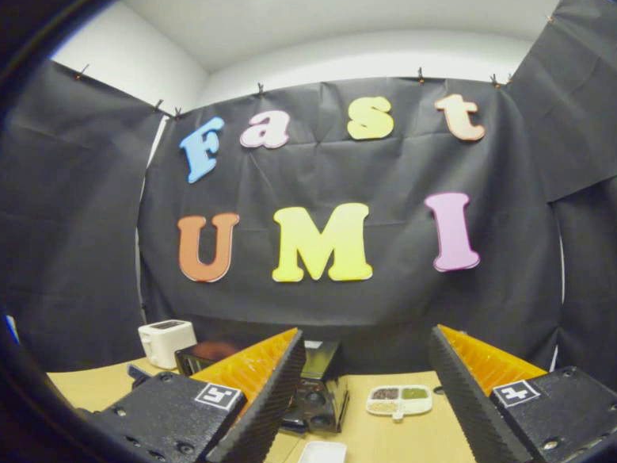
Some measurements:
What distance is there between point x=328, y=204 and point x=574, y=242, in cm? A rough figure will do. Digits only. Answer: 94
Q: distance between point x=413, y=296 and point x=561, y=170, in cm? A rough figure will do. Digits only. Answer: 78
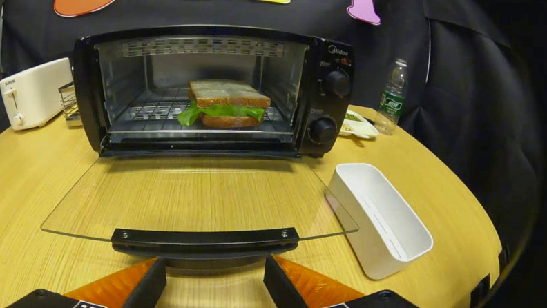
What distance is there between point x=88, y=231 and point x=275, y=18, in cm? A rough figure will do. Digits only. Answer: 67
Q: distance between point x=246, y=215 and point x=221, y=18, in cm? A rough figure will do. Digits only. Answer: 57
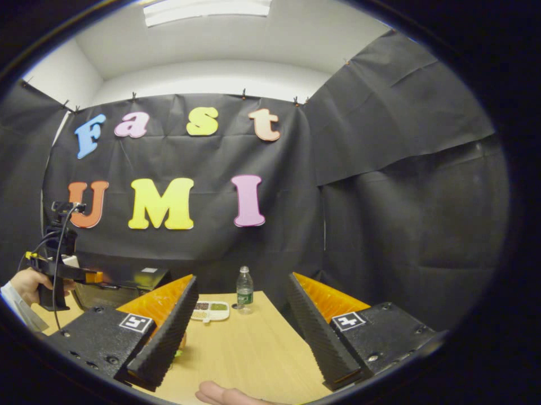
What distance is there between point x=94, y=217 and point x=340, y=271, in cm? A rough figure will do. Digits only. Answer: 139
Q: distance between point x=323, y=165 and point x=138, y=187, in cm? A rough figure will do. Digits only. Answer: 107
